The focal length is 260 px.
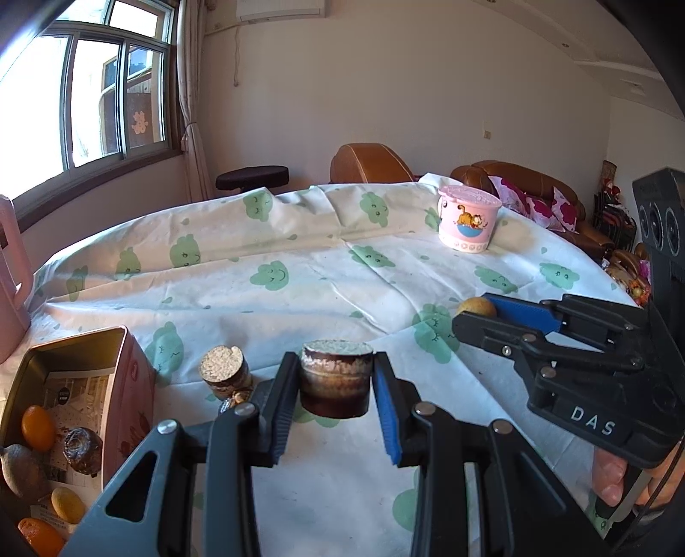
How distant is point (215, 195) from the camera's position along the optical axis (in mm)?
2071

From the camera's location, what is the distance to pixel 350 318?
23.1 cm

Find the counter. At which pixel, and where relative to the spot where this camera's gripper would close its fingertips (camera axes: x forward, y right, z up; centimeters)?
(300, 309), offset (11.2, -3.2, 2.0)

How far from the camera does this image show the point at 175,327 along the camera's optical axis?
0.208 m

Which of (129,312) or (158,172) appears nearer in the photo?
(129,312)

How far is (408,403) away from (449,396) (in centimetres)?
10.4

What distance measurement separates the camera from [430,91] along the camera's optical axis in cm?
179.3

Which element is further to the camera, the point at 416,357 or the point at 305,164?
the point at 305,164

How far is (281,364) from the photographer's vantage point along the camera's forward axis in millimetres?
105

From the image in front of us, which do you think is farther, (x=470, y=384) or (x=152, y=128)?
(x=152, y=128)

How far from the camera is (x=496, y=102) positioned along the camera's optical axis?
1.774 meters

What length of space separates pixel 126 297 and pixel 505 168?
2.877m

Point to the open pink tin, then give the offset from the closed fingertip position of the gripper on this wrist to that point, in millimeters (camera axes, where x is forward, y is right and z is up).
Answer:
(120, 381), offset (-17, -131, -20)

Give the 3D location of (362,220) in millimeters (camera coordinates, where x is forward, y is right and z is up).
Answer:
(376, 40, 108)

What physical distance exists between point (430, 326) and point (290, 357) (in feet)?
0.486

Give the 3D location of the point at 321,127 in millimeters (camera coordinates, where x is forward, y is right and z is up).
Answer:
(2005, -119, 1476)

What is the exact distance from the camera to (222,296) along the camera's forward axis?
25.7 centimetres

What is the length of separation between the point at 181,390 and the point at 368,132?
2.465 metres

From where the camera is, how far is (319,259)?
12.67 inches
